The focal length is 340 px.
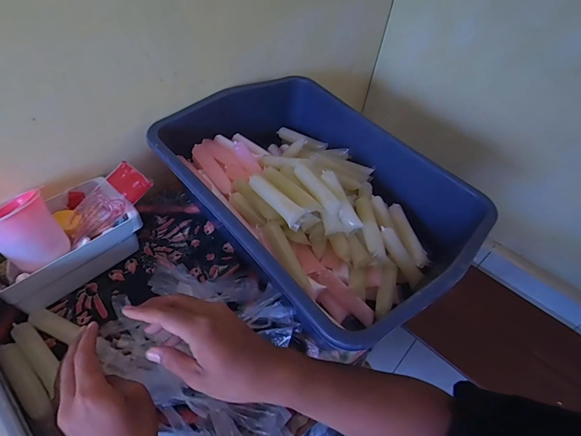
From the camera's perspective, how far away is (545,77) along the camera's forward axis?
0.557 m

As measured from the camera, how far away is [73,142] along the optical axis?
493 mm

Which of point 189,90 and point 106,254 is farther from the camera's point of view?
point 189,90

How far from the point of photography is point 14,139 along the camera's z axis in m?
0.435

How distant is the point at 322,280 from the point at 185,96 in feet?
1.260

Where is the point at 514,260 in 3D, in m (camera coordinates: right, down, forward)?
(0.684, 0.129, 1.040)

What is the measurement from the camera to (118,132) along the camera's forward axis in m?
0.532

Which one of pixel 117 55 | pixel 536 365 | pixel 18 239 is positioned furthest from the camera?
pixel 536 365

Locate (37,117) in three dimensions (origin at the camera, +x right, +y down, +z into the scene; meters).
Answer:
(-0.332, -0.132, 0.446)

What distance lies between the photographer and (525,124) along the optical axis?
0.798m

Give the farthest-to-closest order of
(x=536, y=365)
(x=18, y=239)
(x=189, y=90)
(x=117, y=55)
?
1. (x=536, y=365)
2. (x=189, y=90)
3. (x=117, y=55)
4. (x=18, y=239)

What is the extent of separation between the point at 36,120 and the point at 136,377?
358 millimetres

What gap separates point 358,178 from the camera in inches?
24.54

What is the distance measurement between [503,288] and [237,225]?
0.956m

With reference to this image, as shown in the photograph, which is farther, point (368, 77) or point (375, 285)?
point (368, 77)

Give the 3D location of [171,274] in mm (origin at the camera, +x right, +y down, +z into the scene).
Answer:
(-189, 90, 538)

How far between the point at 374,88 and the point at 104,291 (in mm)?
952

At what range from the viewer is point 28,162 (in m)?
0.457

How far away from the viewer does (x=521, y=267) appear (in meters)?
1.036

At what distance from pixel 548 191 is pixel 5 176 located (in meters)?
1.186

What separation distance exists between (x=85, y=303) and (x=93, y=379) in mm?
211

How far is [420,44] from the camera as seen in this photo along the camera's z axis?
904 millimetres

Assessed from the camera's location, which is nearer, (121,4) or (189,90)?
(121,4)
